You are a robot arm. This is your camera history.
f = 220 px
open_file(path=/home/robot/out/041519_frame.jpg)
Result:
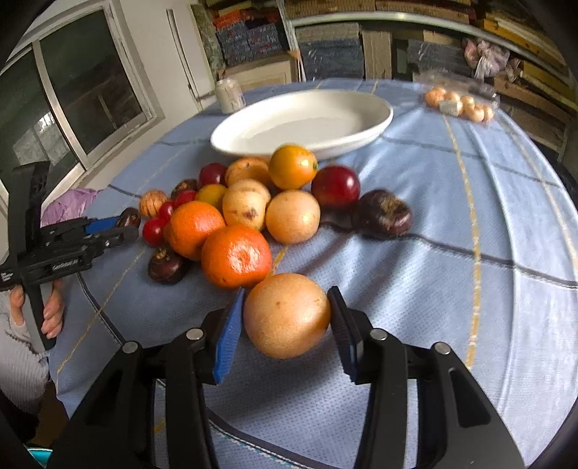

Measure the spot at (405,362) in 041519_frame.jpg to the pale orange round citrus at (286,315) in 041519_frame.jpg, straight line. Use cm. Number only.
5.6
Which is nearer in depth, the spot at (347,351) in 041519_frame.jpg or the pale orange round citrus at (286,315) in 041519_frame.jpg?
spot at (347,351) in 041519_frame.jpg
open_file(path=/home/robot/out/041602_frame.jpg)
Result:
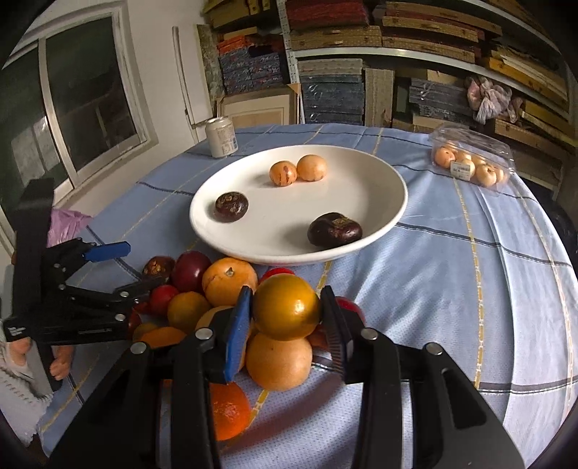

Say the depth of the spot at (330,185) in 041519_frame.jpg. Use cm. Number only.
16.1
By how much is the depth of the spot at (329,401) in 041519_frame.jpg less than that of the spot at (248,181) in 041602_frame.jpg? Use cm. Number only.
23.2
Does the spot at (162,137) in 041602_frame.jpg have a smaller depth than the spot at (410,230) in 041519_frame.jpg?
no
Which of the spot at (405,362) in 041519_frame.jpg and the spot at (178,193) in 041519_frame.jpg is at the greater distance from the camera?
spot at (178,193) in 041519_frame.jpg
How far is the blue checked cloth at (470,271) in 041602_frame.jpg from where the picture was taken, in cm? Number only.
15.9
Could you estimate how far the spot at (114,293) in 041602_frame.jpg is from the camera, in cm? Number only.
13.5
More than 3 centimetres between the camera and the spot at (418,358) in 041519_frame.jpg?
yes
